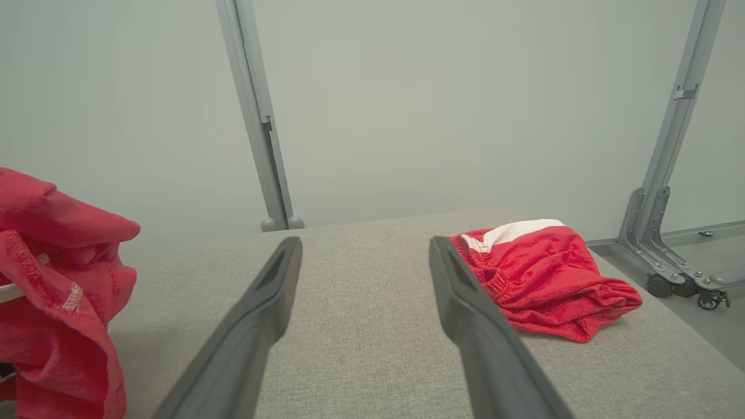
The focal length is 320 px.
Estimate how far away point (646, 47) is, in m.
0.683
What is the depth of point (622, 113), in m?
0.751
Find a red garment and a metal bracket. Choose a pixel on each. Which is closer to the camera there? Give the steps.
Red garment: pixel (528, 257), depth ≈ 32.9 cm
Metal bracket: pixel (628, 243), depth ≈ 89.0 cm
Compare the depths: 32.9 < 89.0
Closer to the camera: red garment
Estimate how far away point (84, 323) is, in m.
0.170
